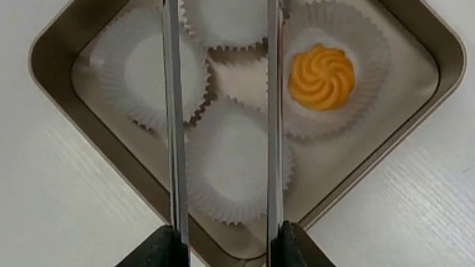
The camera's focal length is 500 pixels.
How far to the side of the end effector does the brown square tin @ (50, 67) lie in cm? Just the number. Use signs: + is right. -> -11.4
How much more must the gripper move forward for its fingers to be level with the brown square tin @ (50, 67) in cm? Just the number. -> 16.0
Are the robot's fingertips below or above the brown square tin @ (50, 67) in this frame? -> below
